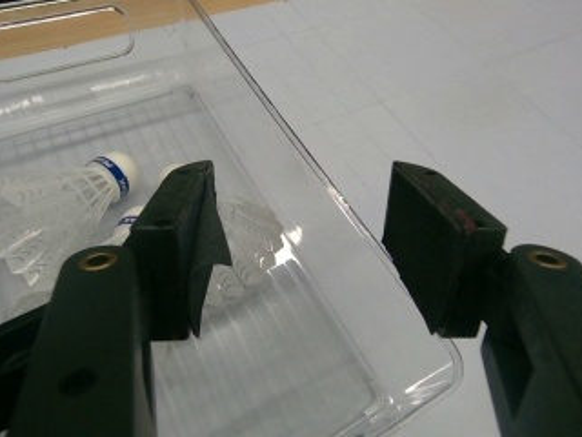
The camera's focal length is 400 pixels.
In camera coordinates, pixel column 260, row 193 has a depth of 25.2 cm.
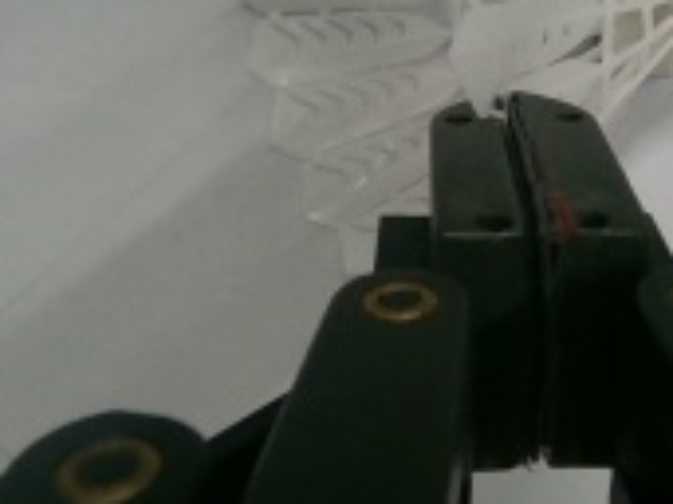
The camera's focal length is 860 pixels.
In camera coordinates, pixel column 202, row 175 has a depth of 13.5 cm.
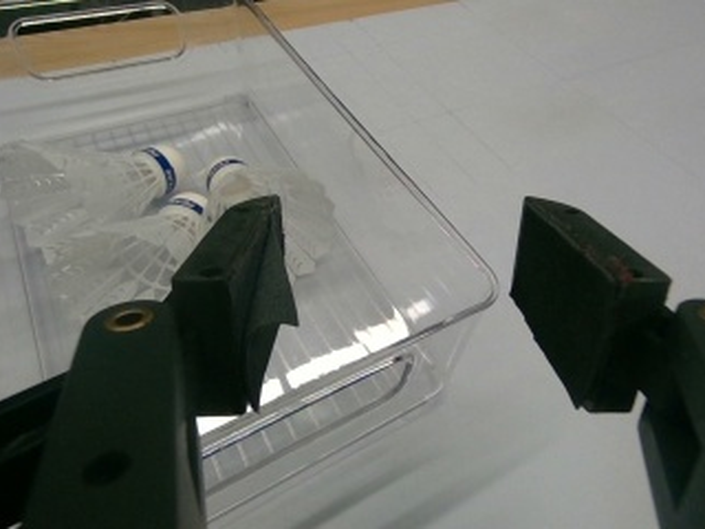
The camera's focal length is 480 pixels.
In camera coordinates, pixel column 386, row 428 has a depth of 20.2 cm.
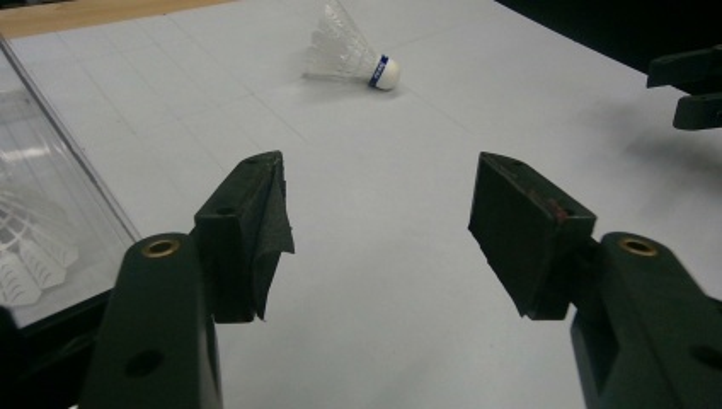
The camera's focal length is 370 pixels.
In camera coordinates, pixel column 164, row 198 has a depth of 21.5 cm.
